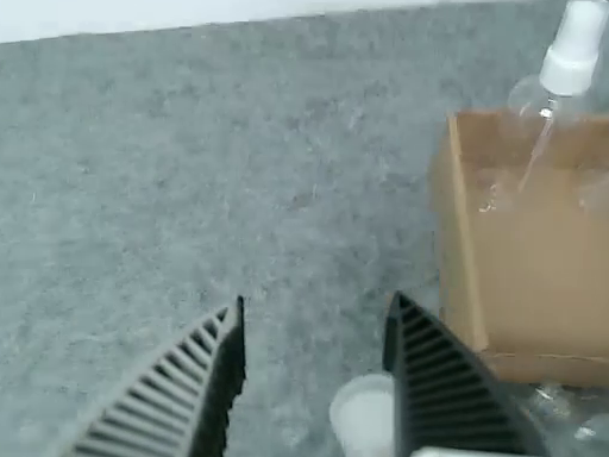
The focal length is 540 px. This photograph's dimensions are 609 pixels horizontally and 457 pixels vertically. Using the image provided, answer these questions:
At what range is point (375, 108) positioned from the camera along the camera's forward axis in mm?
398

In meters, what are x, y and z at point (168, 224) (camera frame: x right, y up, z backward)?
(-0.087, 0.003, -0.344)

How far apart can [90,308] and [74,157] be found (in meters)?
0.117

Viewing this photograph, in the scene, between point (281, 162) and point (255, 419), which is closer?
point (255, 419)

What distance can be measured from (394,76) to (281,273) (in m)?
0.189

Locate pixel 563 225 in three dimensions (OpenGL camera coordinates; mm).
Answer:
(166, 2, -345)

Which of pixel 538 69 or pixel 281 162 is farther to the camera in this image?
pixel 538 69

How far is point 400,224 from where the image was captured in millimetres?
345

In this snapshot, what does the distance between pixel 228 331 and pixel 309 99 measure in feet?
1.031

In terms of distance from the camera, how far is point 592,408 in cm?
28.7

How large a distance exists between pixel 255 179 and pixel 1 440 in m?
0.208

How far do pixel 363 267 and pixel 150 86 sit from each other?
21.6cm

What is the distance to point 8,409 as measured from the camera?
0.936ft

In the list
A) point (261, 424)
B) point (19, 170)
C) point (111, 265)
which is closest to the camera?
point (261, 424)

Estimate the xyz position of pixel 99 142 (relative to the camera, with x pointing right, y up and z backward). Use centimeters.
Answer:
(-14.4, 6.1, -37.9)

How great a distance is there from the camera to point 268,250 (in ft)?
1.096

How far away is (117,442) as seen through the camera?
83 millimetres

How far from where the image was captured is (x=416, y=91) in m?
0.408

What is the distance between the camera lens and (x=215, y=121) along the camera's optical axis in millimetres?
390

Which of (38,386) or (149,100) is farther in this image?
(149,100)

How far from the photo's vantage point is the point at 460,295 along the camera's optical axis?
0.917 feet

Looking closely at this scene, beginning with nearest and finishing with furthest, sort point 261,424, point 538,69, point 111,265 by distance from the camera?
point 261,424 → point 111,265 → point 538,69

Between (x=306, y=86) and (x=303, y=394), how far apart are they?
0.232m
